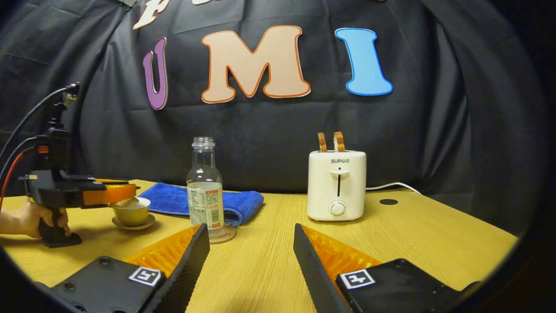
As seen in the photo, which lies farther from the camera: the spot at (113,203) or the spot at (152,109)?
Answer: spot at (152,109)
Give me the depth of the spot at (149,27). Measure in centimetres. Just the number.
Answer: 61.7
Is the spot at (203,173) more than 18 cm from where the picture was taken? Answer yes or no.
Answer: Yes.
Which one is farther, camera-wise: the spot at (194,179) or the spot at (256,92)?
Answer: spot at (256,92)
If you stretched a string from the spot at (149,27) straight to the spot at (194,179), how long would it be? Measure in centimetres. Just the number.
Answer: 100.5
Would the spot at (338,165) be more than 70 cm from the camera in this shot? Answer yes or no.
Answer: No.
